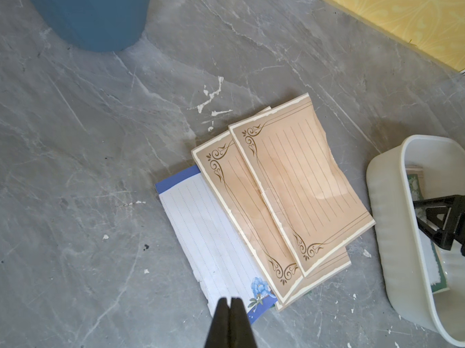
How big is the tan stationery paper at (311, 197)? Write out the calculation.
Physical size ≈ 18.3 cm
Edges: (266, 110), (338, 249)
Apparent size = √((338 − 266)² + (249 − 110)²) = 157 px
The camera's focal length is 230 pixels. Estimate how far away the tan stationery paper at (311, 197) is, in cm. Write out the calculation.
Distance = focal length × physical size / apparent size = 230 × 18.3 / 157 = 26.8 cm
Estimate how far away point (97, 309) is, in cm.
20.1
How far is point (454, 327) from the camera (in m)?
0.29
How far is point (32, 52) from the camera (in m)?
0.22
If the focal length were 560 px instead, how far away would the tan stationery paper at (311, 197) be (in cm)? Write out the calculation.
Distance = focal length × physical size / apparent size = 560 × 18.3 / 157 = 65.3 cm
